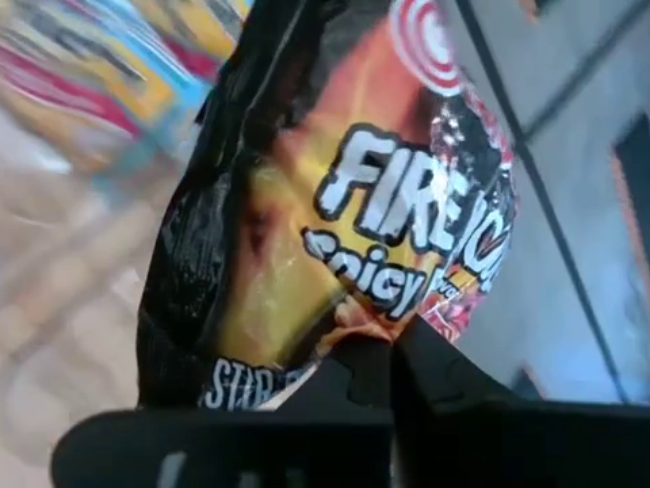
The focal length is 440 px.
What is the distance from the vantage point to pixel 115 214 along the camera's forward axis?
0.302m

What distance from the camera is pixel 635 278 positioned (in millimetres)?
2813

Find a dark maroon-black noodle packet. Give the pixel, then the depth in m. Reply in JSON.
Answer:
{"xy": [343, 218], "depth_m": 0.085}

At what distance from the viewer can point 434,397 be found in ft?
0.204

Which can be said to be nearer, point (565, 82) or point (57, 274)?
point (57, 274)

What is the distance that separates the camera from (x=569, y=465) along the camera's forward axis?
0.035 meters

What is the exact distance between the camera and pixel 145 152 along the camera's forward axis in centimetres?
30.9

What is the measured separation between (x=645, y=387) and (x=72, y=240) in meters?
3.768

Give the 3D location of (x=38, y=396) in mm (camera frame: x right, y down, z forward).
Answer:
(-187, 100, 287)

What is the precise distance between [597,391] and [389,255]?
3204 mm

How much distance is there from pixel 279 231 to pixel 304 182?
0.035 feet

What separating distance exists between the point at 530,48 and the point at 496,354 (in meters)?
1.438

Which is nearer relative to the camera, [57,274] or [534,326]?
[57,274]

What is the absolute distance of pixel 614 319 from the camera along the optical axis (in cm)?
268.2

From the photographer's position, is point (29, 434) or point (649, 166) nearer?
point (29, 434)

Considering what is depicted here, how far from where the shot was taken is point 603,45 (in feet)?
7.690

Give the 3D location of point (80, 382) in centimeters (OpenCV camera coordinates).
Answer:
(-16.7, 9.5, 30.0)

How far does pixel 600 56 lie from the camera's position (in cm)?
233.8
